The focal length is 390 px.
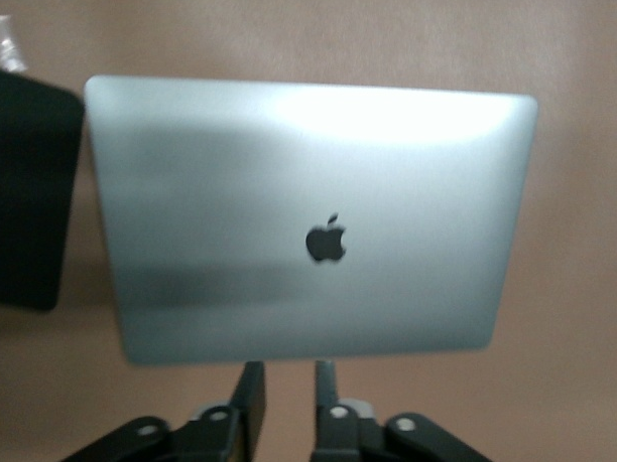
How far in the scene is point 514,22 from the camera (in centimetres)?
26.5

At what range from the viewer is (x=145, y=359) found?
305 millimetres

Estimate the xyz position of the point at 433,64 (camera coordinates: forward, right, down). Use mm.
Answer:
(267, 86, -114)

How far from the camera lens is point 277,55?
0.25 metres

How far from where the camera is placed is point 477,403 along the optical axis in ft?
1.20

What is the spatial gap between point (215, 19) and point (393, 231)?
0.19 metres

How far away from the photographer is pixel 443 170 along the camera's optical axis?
0.936 feet

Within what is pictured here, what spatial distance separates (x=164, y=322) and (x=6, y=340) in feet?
0.38

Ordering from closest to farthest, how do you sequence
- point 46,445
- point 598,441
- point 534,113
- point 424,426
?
point 424,426 → point 534,113 → point 46,445 → point 598,441

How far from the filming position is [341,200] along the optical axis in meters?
0.28

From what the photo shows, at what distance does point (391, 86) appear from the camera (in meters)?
0.27

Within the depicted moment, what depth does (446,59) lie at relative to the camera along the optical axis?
0.877ft

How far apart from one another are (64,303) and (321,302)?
0.19 metres

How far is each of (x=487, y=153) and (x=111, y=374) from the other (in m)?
0.34

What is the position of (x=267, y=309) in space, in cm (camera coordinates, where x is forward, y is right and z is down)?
(30.2, -3.2, 6.1)

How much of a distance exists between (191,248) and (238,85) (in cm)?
11.6

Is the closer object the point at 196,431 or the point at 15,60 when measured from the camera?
the point at 196,431

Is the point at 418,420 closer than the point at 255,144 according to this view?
Yes

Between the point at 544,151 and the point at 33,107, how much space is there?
14.04 inches

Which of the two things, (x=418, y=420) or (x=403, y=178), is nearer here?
(x=418, y=420)

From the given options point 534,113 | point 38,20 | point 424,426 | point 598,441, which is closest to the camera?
point 424,426

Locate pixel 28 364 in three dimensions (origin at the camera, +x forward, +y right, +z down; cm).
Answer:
(29.8, -21.4, 10.3)

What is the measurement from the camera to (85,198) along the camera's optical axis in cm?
26.6
